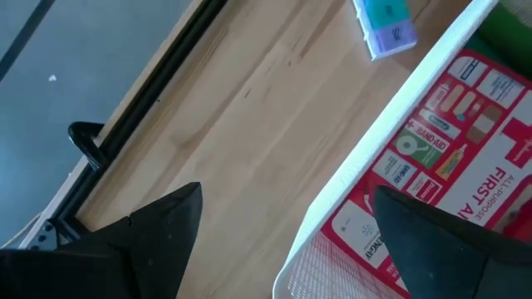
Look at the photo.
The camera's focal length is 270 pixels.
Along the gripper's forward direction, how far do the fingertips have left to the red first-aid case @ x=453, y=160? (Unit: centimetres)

Around 14.7 cm forward.

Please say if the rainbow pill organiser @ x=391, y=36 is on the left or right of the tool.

Pretty sure it's right.

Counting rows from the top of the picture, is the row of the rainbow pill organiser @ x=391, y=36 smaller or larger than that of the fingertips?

The row number is smaller for the rainbow pill organiser @ x=391, y=36.

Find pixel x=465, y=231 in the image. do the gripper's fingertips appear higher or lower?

In the image, the gripper's fingertips appear higher than pixel x=465, y=231.

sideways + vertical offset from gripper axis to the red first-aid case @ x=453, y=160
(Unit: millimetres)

The in-plane displacement from the gripper axis to the red first-aid case @ x=453, y=160 amounts to 172 mm to the right and 42 mm down.

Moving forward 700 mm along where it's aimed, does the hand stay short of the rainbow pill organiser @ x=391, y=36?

no

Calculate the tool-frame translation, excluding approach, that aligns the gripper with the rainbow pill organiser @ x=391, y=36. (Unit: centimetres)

The gripper should go 14.5 cm to the right and 7.7 cm up.

